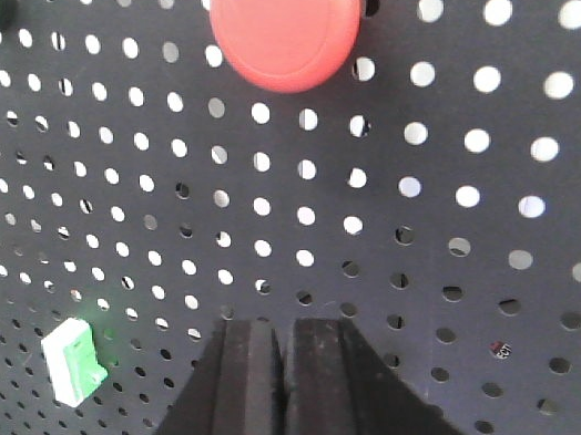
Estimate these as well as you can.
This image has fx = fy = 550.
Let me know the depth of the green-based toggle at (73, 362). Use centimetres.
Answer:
25.0 cm from the camera.
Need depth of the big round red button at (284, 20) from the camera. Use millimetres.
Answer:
Its depth is about 143 mm.
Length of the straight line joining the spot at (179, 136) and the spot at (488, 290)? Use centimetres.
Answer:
Approximately 11.7 cm.
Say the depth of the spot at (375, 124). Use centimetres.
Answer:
It's 16.6 cm away.
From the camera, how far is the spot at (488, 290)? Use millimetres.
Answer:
Approximately 171 mm.
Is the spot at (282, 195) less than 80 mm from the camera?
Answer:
nope
